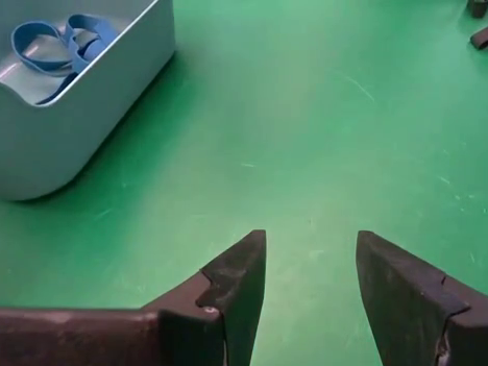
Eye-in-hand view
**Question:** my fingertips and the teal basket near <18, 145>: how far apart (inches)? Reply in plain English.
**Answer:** The teal basket near <18, 145> lies roughly 8 in from the fingertips.

